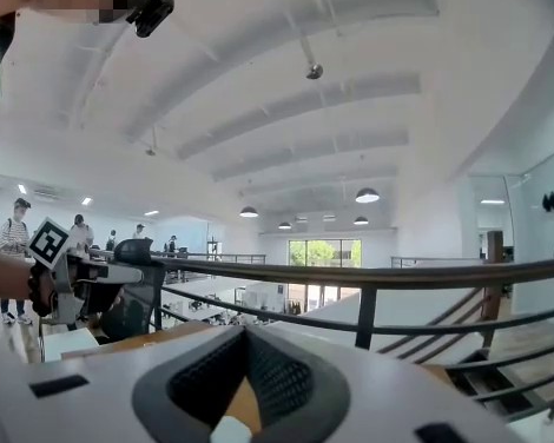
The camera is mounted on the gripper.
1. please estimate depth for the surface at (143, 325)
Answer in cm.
76.1 cm
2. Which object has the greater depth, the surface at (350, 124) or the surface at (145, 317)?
The surface at (350, 124)
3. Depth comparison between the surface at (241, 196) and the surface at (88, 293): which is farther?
The surface at (241, 196)
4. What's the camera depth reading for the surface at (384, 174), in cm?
496.7 cm
